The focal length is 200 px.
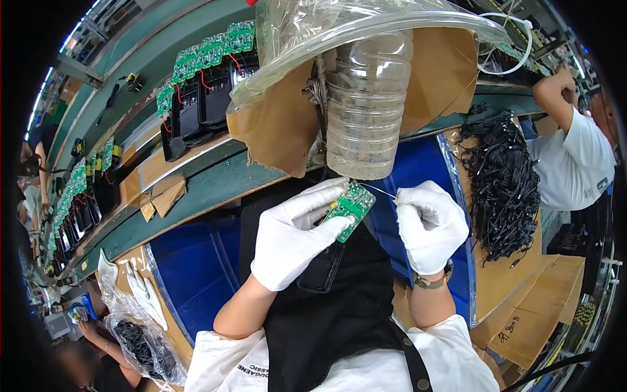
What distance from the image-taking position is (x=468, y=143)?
33.4 cm

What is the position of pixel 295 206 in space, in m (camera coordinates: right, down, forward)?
(-0.029, -0.003, 0.203)

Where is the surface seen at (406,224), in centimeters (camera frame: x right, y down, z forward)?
(8.0, 1.4, 17.9)

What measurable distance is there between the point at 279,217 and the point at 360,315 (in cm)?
24.3

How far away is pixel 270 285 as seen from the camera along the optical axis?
0.655 feet

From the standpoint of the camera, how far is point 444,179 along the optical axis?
0.354 m

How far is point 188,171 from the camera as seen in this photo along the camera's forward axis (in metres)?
0.273

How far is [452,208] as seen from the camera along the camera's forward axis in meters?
0.160

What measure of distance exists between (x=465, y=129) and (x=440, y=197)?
0.950ft

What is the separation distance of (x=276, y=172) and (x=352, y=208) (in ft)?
0.450

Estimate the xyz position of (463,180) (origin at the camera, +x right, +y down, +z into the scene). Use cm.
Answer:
(28.3, -5.7, 32.7)

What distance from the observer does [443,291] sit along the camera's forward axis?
0.835ft

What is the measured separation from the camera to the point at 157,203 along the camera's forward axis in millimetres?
270

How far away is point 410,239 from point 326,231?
84mm

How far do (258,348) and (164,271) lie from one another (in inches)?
11.12

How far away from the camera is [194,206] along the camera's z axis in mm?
281

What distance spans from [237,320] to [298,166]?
252mm

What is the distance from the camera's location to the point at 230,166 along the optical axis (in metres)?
0.285
